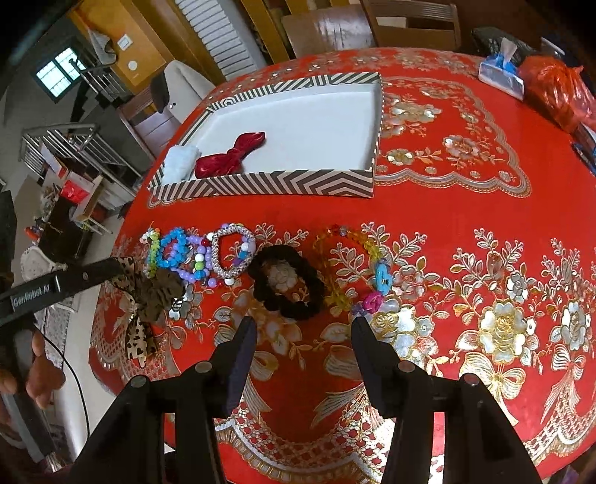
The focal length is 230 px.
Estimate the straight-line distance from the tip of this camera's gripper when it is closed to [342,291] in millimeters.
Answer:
57

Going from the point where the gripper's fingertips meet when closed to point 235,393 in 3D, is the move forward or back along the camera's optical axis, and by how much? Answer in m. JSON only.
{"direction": "back", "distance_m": 0.057}

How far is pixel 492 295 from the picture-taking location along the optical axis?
0.434 feet

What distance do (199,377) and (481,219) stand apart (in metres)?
0.231

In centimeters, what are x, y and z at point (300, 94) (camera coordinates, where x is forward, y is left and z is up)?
(30.4, 0.0, 28.2)

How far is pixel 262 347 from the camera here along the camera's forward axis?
17.6 centimetres

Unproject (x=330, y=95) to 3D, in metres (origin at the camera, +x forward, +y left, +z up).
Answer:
(0.287, -0.047, 0.265)

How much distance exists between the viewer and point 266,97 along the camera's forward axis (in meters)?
0.324

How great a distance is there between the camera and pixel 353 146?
0.227m

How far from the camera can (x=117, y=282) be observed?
0.213 metres

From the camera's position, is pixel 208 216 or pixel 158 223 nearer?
pixel 208 216

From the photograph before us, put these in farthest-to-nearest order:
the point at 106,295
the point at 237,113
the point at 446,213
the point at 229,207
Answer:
the point at 237,113
the point at 106,295
the point at 229,207
the point at 446,213

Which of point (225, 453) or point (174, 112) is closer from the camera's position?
point (225, 453)

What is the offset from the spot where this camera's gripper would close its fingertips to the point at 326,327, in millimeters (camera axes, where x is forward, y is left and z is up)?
(38, -19, -11)

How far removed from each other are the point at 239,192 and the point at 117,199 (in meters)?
2.744

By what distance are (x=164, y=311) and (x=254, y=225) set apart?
5.64 inches

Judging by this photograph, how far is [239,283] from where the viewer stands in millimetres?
206

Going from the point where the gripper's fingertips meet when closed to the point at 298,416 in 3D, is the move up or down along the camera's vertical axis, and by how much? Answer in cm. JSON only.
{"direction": "down", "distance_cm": 7.8}

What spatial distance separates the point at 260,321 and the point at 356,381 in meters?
0.091

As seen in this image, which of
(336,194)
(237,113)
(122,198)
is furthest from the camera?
(122,198)

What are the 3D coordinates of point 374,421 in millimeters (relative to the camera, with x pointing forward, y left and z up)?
(129, -52, -111)

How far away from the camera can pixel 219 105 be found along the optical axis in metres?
0.354

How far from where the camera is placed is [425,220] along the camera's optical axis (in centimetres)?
17.4

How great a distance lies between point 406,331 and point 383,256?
0.060 m

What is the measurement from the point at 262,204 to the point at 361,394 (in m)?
0.201

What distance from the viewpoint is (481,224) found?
155mm

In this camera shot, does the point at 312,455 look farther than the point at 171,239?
No
